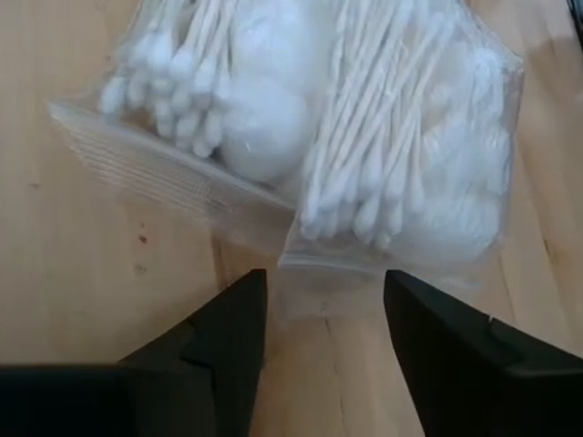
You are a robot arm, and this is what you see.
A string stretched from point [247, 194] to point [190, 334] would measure 4.4 cm.
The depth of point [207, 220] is 10.7 cm.
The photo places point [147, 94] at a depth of 9.2 cm.
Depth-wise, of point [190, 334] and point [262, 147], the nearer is point [190, 334].
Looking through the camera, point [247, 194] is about 10.4 cm away.
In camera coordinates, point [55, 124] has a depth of 9.5 cm.
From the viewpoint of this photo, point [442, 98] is 10.9 cm away.
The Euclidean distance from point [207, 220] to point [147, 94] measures 3.5 cm.
